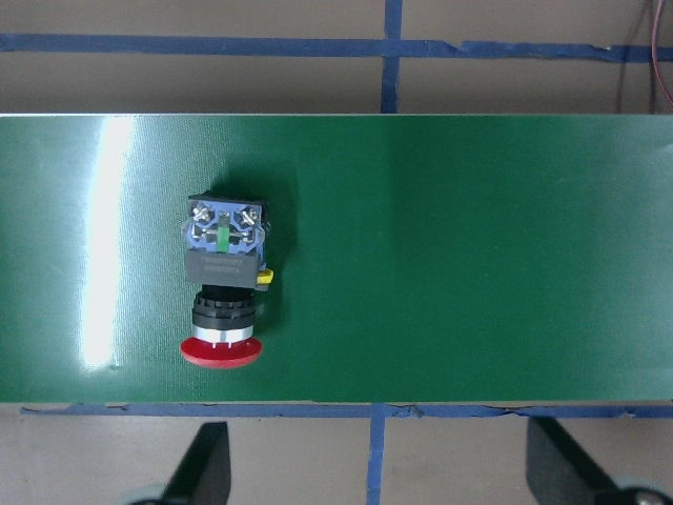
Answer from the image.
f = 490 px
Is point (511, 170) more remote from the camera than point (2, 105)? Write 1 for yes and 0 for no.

0

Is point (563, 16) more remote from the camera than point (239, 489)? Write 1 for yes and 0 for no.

0

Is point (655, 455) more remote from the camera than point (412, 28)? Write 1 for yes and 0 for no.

1

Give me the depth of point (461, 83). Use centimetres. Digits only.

29.6

